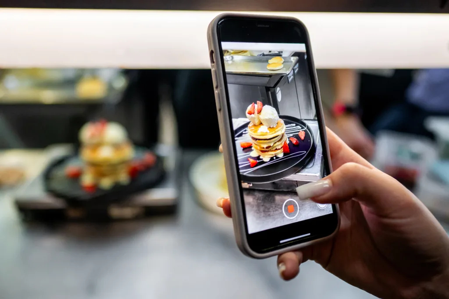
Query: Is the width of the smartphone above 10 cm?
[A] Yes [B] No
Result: B
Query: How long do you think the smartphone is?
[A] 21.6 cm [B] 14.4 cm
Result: B
